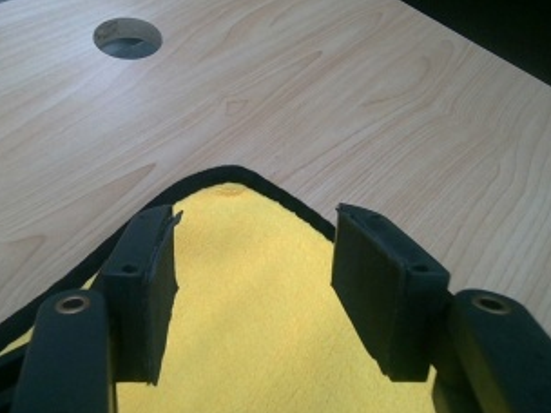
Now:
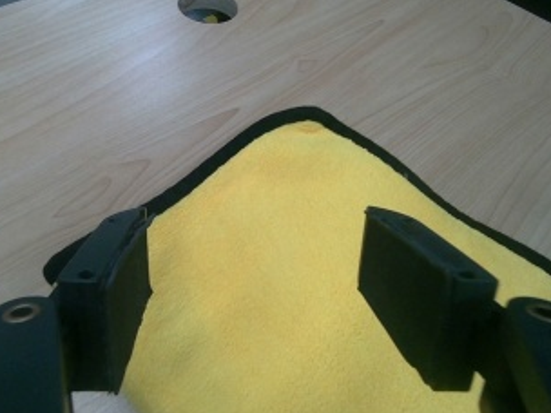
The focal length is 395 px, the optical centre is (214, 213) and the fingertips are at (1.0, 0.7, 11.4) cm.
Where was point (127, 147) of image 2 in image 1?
[19, 220]
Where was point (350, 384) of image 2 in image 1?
out of view
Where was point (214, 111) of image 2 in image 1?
[127, 168]
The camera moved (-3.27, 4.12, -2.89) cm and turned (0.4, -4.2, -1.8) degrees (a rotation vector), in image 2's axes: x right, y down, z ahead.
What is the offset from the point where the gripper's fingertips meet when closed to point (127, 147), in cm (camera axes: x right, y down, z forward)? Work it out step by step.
In image 1: (19, 220)
Lens distortion: small
With the camera's turn undone = (19, 220) rotated by (-0.4, 4.2, 1.8) degrees = (54, 217)
Disparity in x = 54 - 127 = -73 px
Pixels from centre = 54 - 214 = -160 px
Depth = (focal length * move right - pixels from centre * move ahead) / disparity = (395 * (-3.27) - (-160) * (-2.89)) / (-73) = (-1291.65 - 462.4) / (-73) = -1754.05 / (-73) = 24.0 cm
Right of the camera = (x - centre x) * depth / focal length = (127 - 214) * 24.0 / 395 = -5.3 cm
Down from the camera = (y - centre y) * depth / focal length = (147 - 213) * 24.0 / 395 = -4.0 cm
Offset = (right, down, depth) - fingertips = (-5.3, -4.0, 24.0) - (1.0, 0.7, 11.4) = (-6.3, -4.7, 12.6) cm
Between the fingers? no
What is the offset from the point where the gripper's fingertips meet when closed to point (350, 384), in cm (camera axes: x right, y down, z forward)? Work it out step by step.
In image 1: out of view, so can't triangulate
Estimated depth: about 16.8 cm
Right of the camera = (x - centre x) * depth / focal length = (350 - 214) * 16.8 / 395 = 5.8 cm
Down from the camera = (y - centre y) * depth / focal length = (384 - 213) * 16.8 / 395 = 7.3 cm
Offset = (right, down, depth) - fingertips = (5.8, 7.3, 16.8) - (1.0, 0.7, 11.4) = (4.8, 6.6, 5.4) cm
Between the fingers? no
